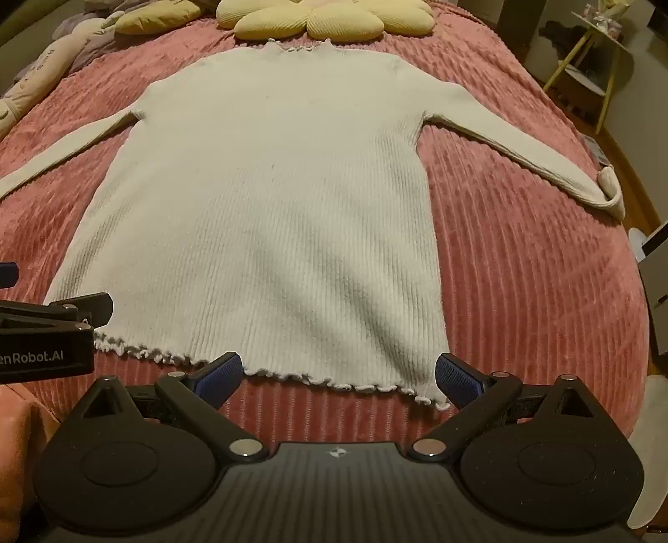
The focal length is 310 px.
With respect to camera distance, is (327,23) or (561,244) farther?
(327,23)

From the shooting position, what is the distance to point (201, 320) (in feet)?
0.765

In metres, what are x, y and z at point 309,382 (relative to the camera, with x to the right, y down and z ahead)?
(-0.020, 0.073, 0.219)

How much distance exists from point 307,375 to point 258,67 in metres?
0.476

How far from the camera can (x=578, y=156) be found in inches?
14.22

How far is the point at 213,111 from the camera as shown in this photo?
349mm

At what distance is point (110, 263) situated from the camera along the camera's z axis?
24.2 cm

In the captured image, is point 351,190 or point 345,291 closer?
point 345,291

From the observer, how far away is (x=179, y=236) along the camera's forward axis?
258 millimetres

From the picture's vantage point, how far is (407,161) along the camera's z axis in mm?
295

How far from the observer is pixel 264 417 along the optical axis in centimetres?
20.8

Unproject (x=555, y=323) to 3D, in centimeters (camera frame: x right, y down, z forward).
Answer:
(20.5, 3.8, 24.0)

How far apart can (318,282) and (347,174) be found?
0.391 feet

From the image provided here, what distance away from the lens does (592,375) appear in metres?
0.217

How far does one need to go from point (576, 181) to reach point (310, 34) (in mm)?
545

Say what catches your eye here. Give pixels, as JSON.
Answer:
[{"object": "yellow-legged side table", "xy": [609, 88]}]

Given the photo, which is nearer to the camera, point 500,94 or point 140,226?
point 140,226

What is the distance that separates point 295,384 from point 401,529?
0.193 meters
